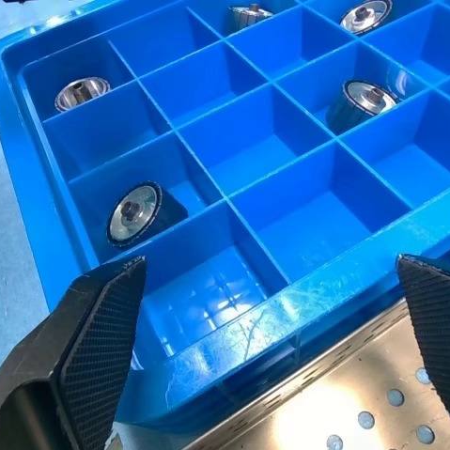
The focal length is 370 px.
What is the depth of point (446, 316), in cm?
7.9
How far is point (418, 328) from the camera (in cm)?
9.1
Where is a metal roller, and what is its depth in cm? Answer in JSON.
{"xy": [362, 100], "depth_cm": 18.8}
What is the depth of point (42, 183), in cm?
15.0
